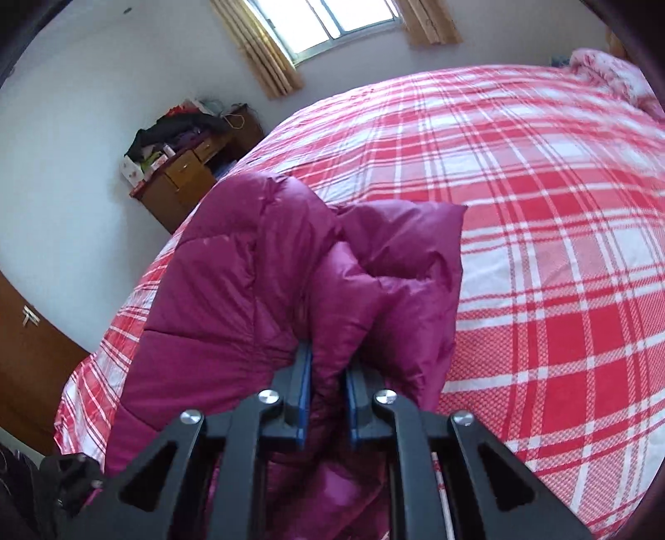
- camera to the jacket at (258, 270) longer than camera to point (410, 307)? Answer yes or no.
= yes
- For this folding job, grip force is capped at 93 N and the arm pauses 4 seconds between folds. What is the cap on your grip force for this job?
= My grip force is capped at 93 N.
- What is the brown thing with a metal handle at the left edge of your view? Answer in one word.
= Door
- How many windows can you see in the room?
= Just one
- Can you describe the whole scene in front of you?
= I'm in a bedroom, with my two black gripper fingers around a puffy purple garment at the edge of a bed with a red and white plaid cover. Behind the bed there is a wooden desk piled with things, and a window with tan curtains lets in light. Part of a brown door shows on the left.
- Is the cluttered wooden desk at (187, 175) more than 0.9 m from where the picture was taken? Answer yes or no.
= yes
